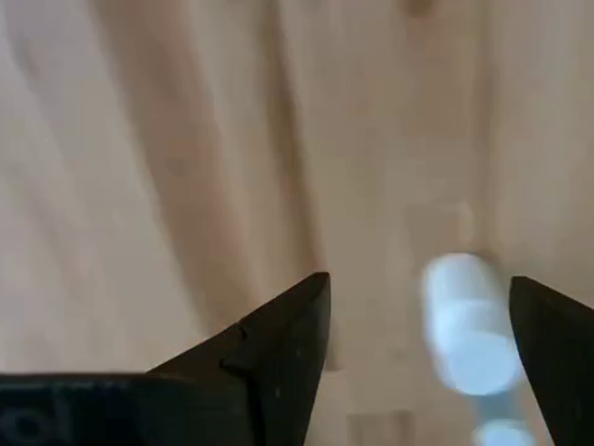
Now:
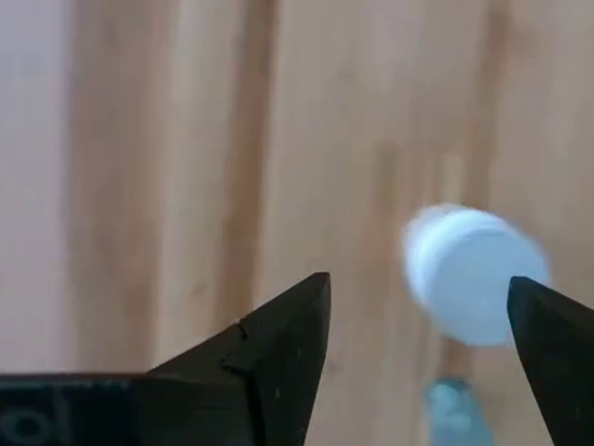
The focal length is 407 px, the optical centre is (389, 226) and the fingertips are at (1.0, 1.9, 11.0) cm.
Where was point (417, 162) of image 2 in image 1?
[433, 219]
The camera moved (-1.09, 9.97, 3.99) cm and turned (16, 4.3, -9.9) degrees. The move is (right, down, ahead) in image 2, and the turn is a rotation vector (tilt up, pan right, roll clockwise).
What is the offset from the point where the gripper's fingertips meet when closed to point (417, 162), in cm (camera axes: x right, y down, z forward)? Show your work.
In image 1: (433, 219)
Lens distortion: small
Corrected for the turn = (433, 219) rotated by (-16, -4.3, 9.9) degrees = (394, 340)
Parallax in y = 340 - 162 = 178 px
Pixels from centre = 340 - 226 = 114 px
Depth = (focal length * move down - pixels from centre * move ahead) / parallax = (407 * 9.97 - 114 * 3.99) / 178 = (4057.79 - 454.86) / 178 = 3602.93 / 178 = 20.2 cm
Right of the camera = (x - centre x) * depth / focal length = (417 - 389) * 20.2 / 407 = 1.4 cm
Down from the camera = (y - centre y) * depth / focal length = (162 - 226) * 20.2 / 407 = -3.2 cm
Offset = (right, down, depth) - fingertips = (1.4, -3.2, 20.2) - (1.0, 1.9, 11.0) = (0.4, -5.1, 9.2) cm
If I closed now, would that point be between the fingertips? no
